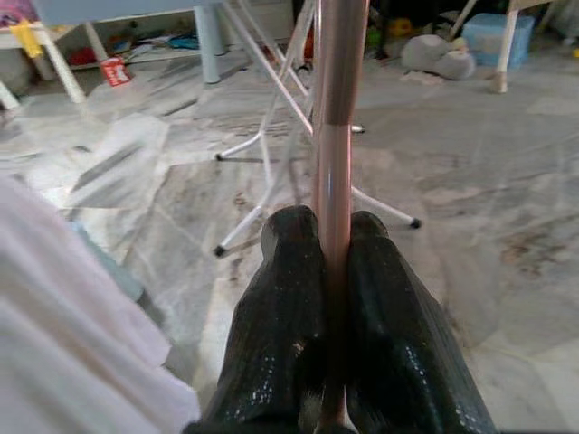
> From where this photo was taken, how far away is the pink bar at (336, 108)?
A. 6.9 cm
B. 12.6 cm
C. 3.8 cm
A. 6.9 cm
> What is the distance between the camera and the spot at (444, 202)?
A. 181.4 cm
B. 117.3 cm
B. 117.3 cm
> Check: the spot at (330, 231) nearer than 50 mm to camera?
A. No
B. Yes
A. No
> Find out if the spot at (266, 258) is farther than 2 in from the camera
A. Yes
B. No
A. Yes
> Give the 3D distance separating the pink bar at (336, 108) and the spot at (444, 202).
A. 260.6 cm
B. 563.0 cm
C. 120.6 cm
C. 120.6 cm
